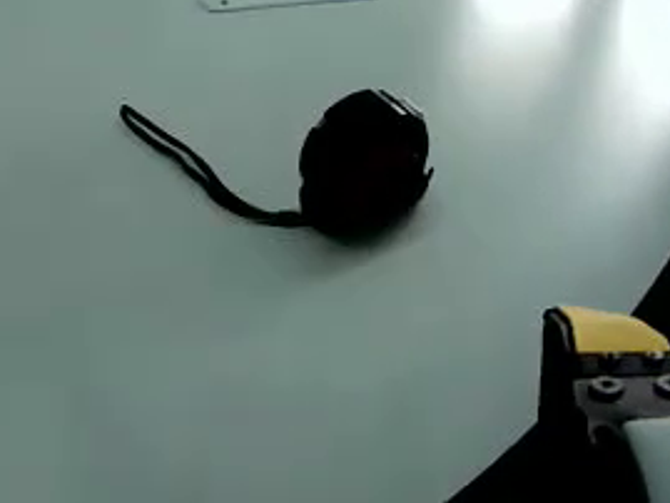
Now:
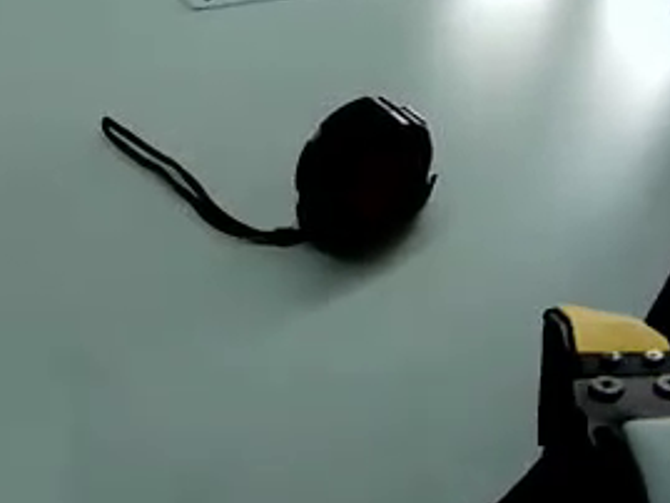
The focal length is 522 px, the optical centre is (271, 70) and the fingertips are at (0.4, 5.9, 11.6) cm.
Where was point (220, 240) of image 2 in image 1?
[228, 221]
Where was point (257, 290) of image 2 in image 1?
[261, 272]
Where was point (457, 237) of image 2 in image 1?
[454, 228]
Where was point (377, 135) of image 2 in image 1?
[376, 126]
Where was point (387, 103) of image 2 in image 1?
[387, 95]
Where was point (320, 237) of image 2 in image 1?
[321, 222]
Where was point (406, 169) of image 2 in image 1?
[404, 159]
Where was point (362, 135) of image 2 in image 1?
[362, 125]
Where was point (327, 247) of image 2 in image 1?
[328, 232]
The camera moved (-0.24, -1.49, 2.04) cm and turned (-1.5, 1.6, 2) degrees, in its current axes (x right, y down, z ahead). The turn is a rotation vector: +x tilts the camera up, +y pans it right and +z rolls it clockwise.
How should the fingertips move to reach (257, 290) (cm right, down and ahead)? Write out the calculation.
Match in image 1: (261, 272)
Lens distortion: too large to triangulate
Depth by eye ≈ 28.3 cm
Right of the camera ≈ -0.8 cm
Down from the camera ≈ 12.7 cm
Offset = (right, down, depth) − fingertips = (-0.8, 12.7, 28.3) − (0.4, 5.9, 11.6) = (-1.2, 6.8, 16.7) cm
If I closed now, would that point be between the fingertips? no
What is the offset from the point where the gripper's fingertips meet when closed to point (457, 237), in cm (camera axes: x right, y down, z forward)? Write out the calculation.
Match in image 1: (454, 228)
Lens distortion: too large to triangulate
Depth by eye ≈ 33.1 cm
Right of the camera ≈ 12.8 cm
Down from the camera ≈ 11.6 cm
Offset = (right, down, depth) − fingertips = (12.8, 11.6, 33.1) − (0.4, 5.9, 11.6) = (12.4, 5.7, 21.5) cm
If I closed now, would that point be between the fingertips? no
